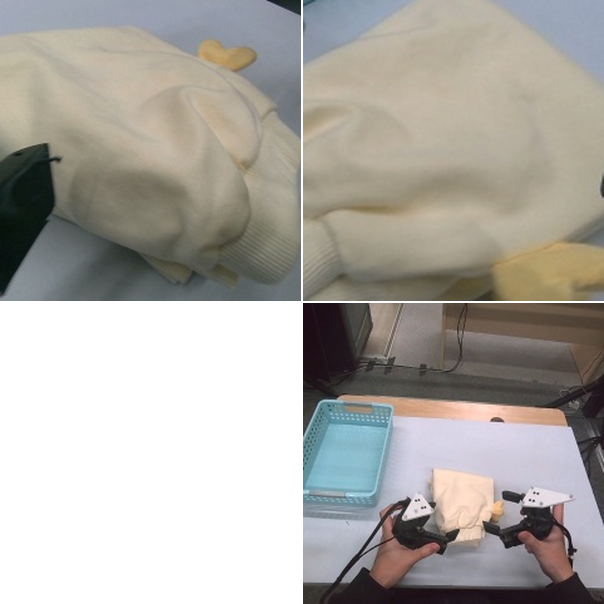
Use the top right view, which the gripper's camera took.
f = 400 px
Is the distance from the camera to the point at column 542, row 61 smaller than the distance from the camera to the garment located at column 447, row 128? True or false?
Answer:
false
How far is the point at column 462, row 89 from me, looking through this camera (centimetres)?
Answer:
19.4 cm
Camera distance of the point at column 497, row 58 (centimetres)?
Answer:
21.0 cm
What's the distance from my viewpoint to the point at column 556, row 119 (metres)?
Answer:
0.197 m
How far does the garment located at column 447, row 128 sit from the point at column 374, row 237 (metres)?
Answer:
0.058 m
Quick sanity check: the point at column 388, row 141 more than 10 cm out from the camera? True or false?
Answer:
true
